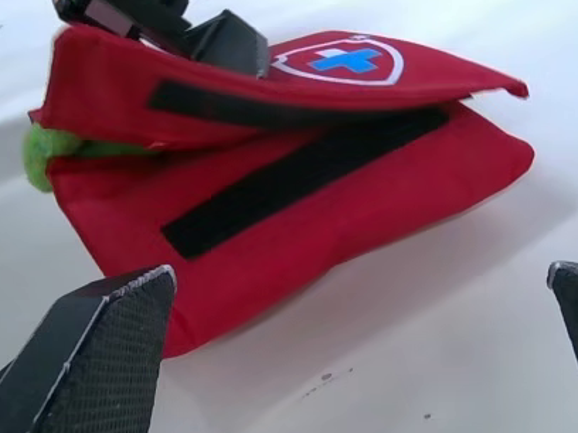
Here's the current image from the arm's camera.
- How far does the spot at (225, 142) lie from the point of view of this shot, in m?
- Approximately 0.231 metres.
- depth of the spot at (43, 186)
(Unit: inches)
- Approximately 10.3 inches.
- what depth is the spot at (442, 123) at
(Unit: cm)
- Approximately 24.3 centimetres.
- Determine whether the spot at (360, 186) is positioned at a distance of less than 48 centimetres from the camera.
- Yes.
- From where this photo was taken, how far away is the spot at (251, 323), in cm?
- Approximately 21.8 centimetres.
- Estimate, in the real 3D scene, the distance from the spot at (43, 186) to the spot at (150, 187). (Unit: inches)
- Approximately 2.6 inches.
